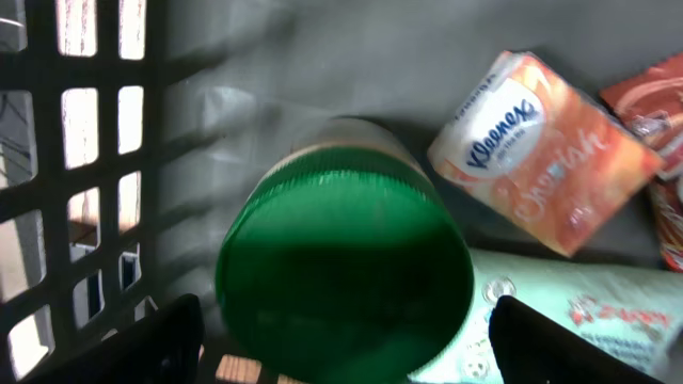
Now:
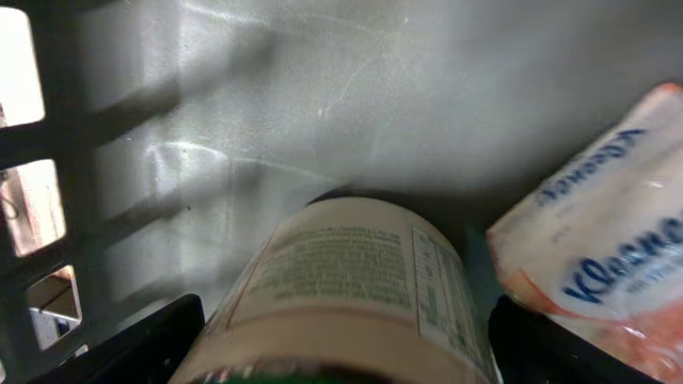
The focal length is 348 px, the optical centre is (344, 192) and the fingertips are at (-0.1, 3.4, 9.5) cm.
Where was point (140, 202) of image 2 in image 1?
[188, 132]
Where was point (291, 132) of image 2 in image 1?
[303, 80]
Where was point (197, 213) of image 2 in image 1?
[229, 141]
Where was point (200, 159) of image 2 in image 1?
[236, 100]
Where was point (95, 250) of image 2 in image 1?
[154, 166]
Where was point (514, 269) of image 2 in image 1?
[442, 159]
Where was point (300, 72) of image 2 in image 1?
[309, 39]
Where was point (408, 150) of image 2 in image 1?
[379, 90]
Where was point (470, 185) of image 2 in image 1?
[416, 116]
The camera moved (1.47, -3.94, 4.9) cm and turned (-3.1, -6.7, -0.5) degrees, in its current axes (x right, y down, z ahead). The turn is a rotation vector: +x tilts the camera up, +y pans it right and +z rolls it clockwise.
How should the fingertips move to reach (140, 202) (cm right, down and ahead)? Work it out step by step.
Same point in image 1: (188, 132)
Lens distortion: small
With the camera's turn undone = (188, 132) rotated by (3.1, 6.7, 0.5) degrees = (234, 114)
Shift in x = 234 - 140 = 94 px
Pixels from centre = 234 - 344 = -110 px
Depth = (focal length * move right - pixels from centre * move ahead) / shift = (348 * 1.47 - (-110) * 4.9) / 94 = (511.56 - (-539)) / 94 = 1050.56 / 94 = 11.2 cm
Right of the camera = (x - centre x) * depth / focal length = (140 - 344) * 11.2 / 348 = -6.6 cm
Down from the camera = (y - centre y) * depth / focal length = (202 - 192) * 11.2 / 348 = 0.3 cm
From the fingertips = (right, down, depth) - fingertips = (-6.6, 0.3, 11.2) - (-0.1, 3.4, 9.5) = (-6.5, -3.1, 1.7) cm
Is that point where the fingertips would close? no
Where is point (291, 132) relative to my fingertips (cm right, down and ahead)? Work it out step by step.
Same point in image 1: (303, 80)
Lens distortion: small
With the camera's turn undone = (303, 80) rotated by (3.1, 6.7, 0.5) degrees = (345, 59)
Shift in y = 59 - 132 = -73 px
Pixels from centre = 59 - 192 = -133 px
Depth = (focal length * move down - pixels from centre * move ahead) / shift = (348 * (-3.94) - (-133) * 4.9) / (-73) = (-1371.12 - (-651.7)) / (-73) = -719.42 / (-73) = 9.9 cm
Right of the camera = (x - centre x) * depth / focal length = (291 - 344) * 9.9 / 348 = -1.5 cm
Down from the camera = (y - centre y) * depth / focal length = (132 - 192) * 9.9 / 348 = -1.7 cm
From the fingertips = (right, down, depth) - fingertips = (-1.5, -1.7, 9.9) - (-0.1, 3.4, 9.5) = (-1.4, -5.1, 0.4) cm
Is that point where the fingertips would close? no
